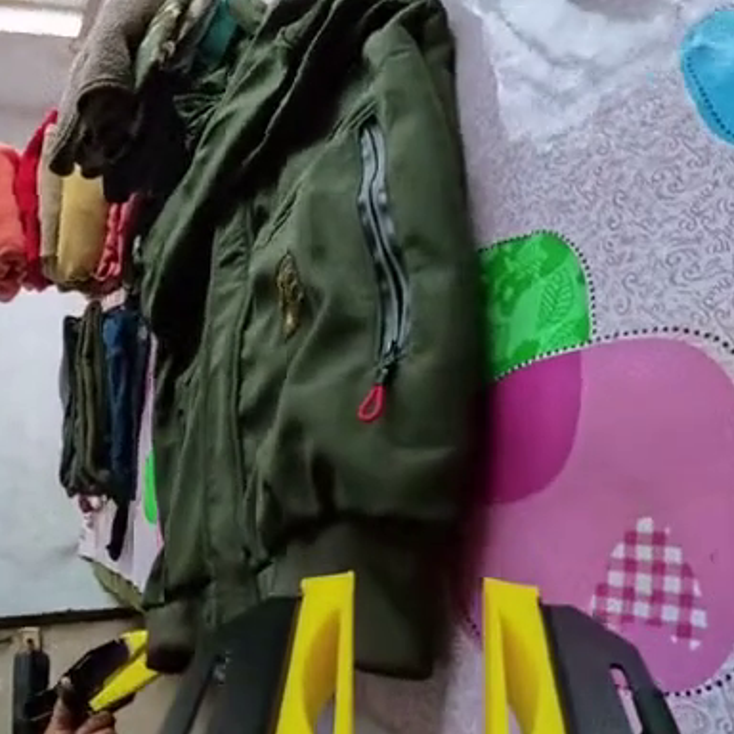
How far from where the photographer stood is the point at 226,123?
1.974ft

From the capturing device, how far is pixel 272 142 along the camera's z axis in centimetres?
53.4

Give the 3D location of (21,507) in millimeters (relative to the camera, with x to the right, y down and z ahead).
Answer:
(-1623, 518, 2193)

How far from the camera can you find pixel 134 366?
118.1cm

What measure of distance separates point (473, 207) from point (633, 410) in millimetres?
160

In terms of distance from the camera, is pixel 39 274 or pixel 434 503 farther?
pixel 39 274

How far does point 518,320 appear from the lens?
0.264 m

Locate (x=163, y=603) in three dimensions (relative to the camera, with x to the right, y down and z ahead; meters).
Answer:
(-0.229, 0.240, 0.523)

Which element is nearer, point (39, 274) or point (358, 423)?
point (358, 423)

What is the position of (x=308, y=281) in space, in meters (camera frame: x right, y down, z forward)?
(-0.035, -0.053, 0.338)

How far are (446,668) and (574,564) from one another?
9.9 cm

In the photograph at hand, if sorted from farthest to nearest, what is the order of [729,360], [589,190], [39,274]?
[39,274]
[589,190]
[729,360]

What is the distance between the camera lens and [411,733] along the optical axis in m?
0.254

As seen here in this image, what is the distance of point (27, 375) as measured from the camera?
2.341 m

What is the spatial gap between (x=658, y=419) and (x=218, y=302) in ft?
1.459

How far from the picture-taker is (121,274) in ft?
4.038

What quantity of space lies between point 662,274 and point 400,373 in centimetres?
12.7

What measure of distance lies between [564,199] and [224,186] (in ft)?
1.441

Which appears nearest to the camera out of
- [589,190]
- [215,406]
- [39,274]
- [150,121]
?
[589,190]

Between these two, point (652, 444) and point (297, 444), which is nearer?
point (652, 444)

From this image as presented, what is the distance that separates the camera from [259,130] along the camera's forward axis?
56.2 centimetres

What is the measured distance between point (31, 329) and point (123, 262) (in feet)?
5.161

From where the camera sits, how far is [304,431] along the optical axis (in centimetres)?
29.8
